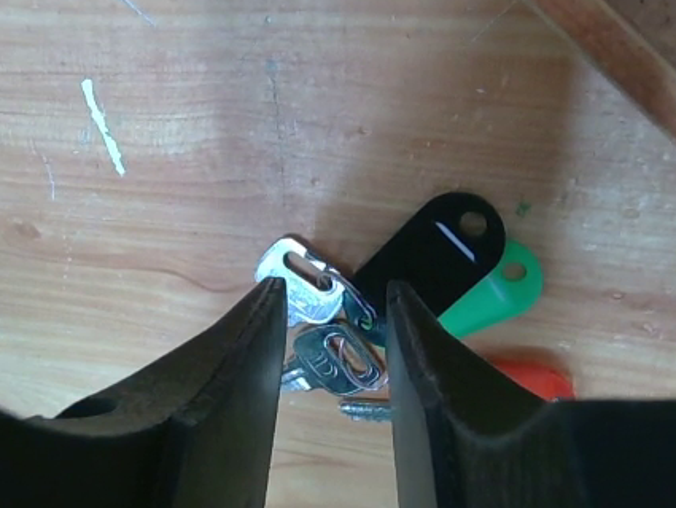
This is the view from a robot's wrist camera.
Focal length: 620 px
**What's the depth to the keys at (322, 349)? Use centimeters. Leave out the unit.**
17.5

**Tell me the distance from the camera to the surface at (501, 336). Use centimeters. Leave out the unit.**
16.0

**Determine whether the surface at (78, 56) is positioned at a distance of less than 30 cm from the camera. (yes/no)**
yes

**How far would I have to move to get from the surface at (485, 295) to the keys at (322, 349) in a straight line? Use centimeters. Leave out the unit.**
5.0

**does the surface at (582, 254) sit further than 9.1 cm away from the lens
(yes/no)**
yes

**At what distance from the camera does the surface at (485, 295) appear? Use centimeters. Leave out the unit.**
15.1

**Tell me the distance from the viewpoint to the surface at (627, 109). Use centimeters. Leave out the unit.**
12.5

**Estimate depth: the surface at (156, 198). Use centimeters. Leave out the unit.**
16.8

